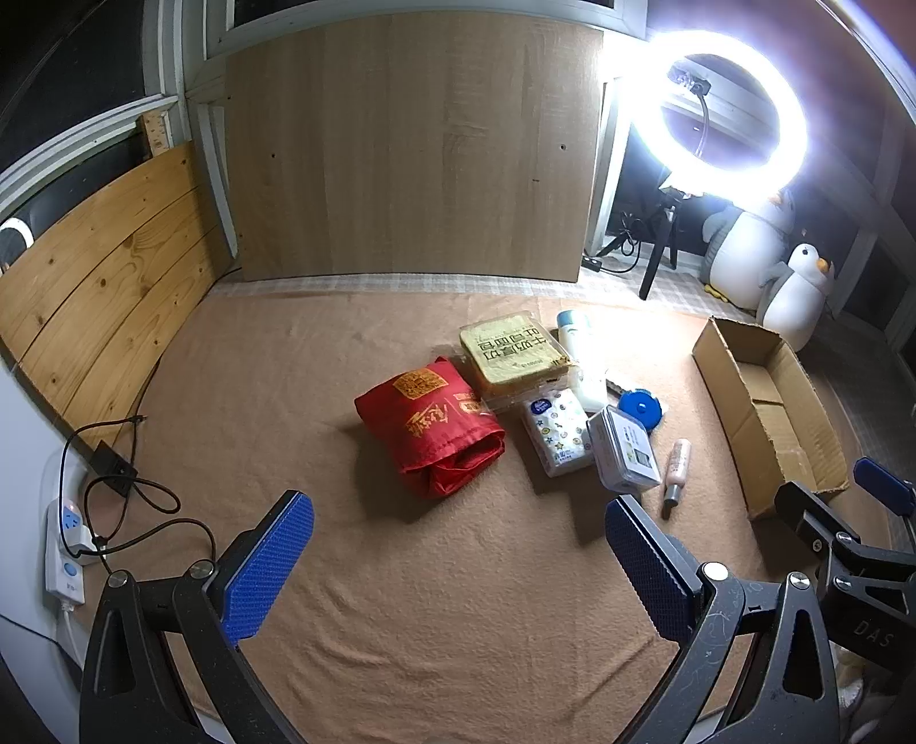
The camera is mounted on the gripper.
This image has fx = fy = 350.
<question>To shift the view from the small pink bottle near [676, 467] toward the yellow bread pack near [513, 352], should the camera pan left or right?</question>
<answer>Left</answer>
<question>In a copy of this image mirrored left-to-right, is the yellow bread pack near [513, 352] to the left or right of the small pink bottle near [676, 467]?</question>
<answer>Right</answer>
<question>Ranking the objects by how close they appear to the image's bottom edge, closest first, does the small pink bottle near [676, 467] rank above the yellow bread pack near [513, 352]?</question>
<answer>Yes</answer>
